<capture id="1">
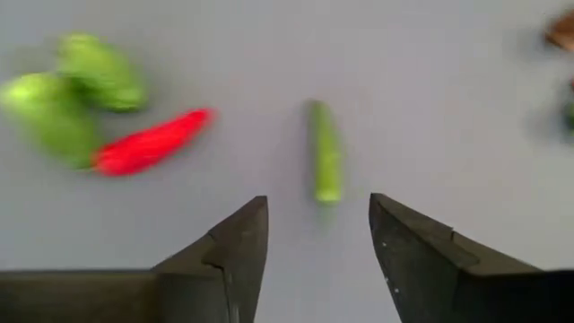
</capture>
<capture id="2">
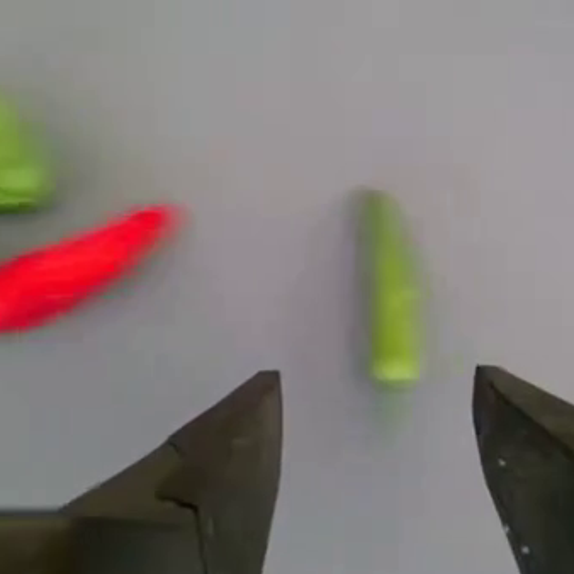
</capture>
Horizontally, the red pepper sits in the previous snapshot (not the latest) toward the left.
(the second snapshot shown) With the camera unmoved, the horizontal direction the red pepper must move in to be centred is right.
